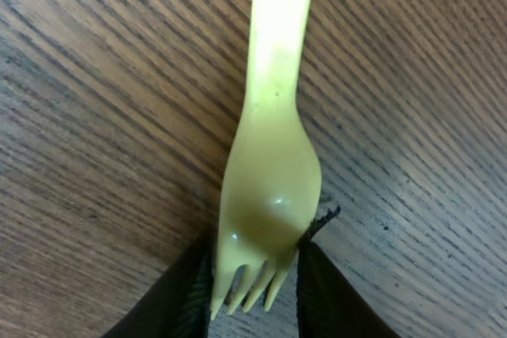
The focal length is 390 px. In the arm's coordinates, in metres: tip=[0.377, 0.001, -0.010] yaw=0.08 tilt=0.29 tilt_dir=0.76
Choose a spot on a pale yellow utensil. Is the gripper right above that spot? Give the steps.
Pale yellow utensil: at (272, 179)
Where the gripper would land: (251, 257)
Error right in the picture ≈ 0.005 m
Error up in the picture ≈ 0.021 m
Picture right, in the arm's axes = (cos(yaw), sin(yaw)) = (cos(0.08), sin(0.08)) = (0.997, 0.080)
Picture up, in the arm's axes = (-sin(yaw), cos(yaw)) = (-0.080, 0.997)
Move = error right × picture right + error up × picture up = 0.005 × (0.997, 0.080) + 0.021 × (-0.080, 0.997) = (0.003, 0.021) m
Goal = tip + move = (0.377, 0.001) + (0.003, 0.021) = (0.380, 0.022) m
Distance to move = √(0.003² + 0.021²) = 0.021 m
Lined up (within 0.02 m)? 0.021 ≥ 0.02, so no
